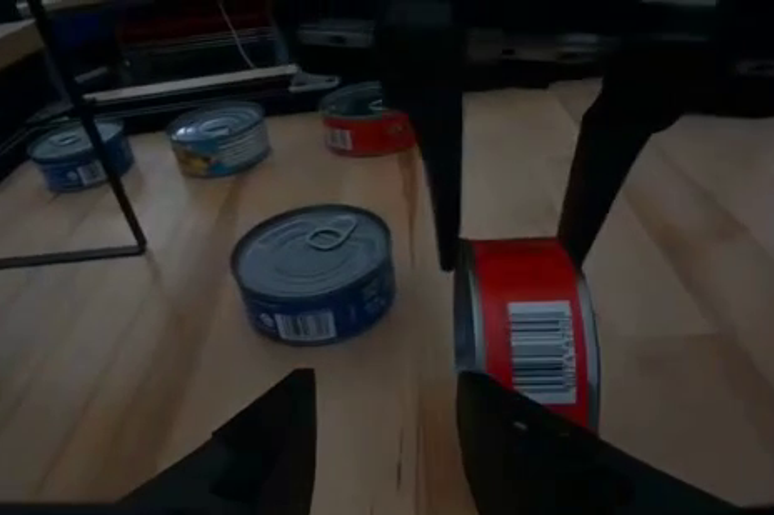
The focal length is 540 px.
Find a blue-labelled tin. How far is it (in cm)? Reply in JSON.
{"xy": [311, 259], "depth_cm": 27.5}
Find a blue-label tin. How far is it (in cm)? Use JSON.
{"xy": [217, 134], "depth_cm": 42.9}
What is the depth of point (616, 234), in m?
0.305
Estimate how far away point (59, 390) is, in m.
0.270
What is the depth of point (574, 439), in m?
0.076
